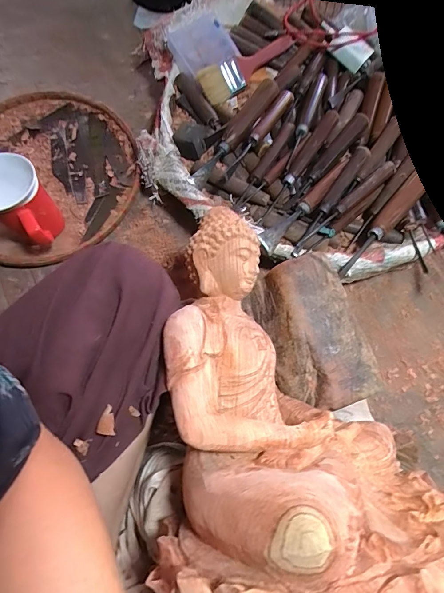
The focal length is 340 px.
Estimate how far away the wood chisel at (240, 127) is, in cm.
47.1
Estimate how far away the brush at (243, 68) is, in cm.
53.0
